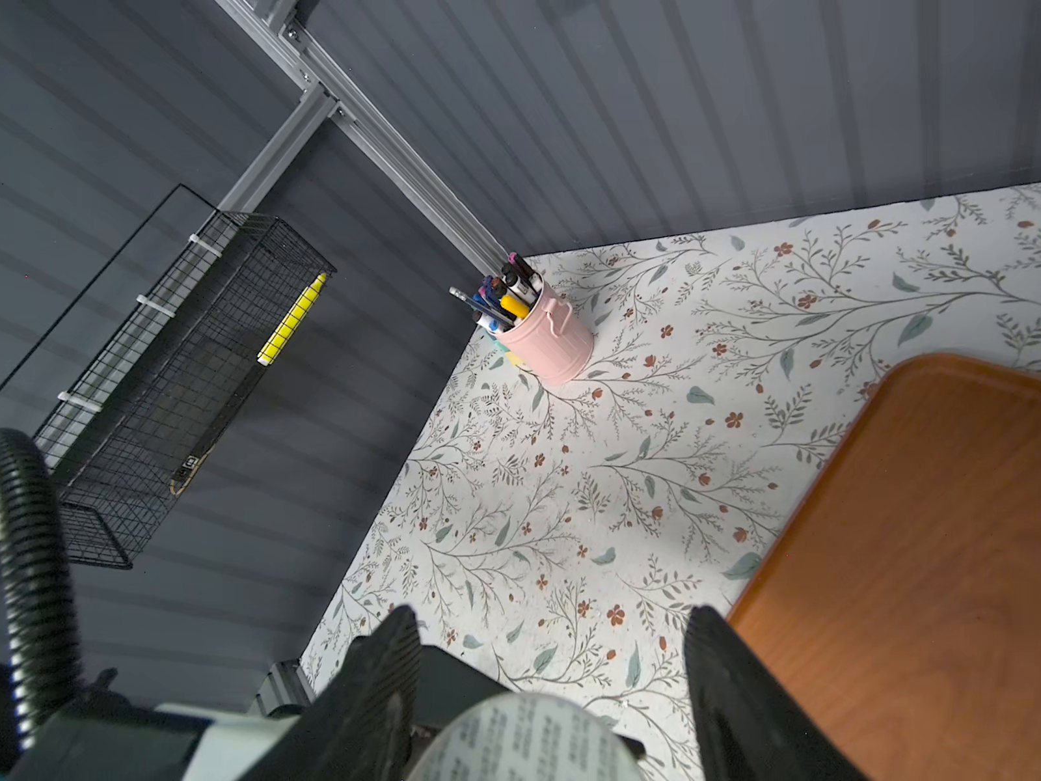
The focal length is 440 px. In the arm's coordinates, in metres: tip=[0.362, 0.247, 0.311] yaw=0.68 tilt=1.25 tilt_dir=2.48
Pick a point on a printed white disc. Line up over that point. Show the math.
Printed white disc: pixel (526, 740)
Going straight down, the gripper lands at: (822, 740)
Error right in the image ~ -0.009 m
Error up in the image ~ -0.017 m
Image right, in the arm's axes = (cos(yaw), sin(yaw)) = (cos(0.68), sin(0.68)) = (0.778, 0.629)
Image up, in the arm's axes = (-sin(yaw), cos(yaw)) = (-0.629, 0.778)
Move = error right * image right + error up * image up = -0.009 * (0.778, 0.629) + (-0.017) * (-0.629, 0.778) = (0.004, -0.019) m
Target = tip + move = (0.362, 0.247) + (0.004, -0.019) = (0.366, 0.228) m
Length of the move = sqrt(0.004**2 + (-0.019)**2) = 0.019 m
Lined up before the move (within 0.02 m)? 0.019 < 0.02, so yes
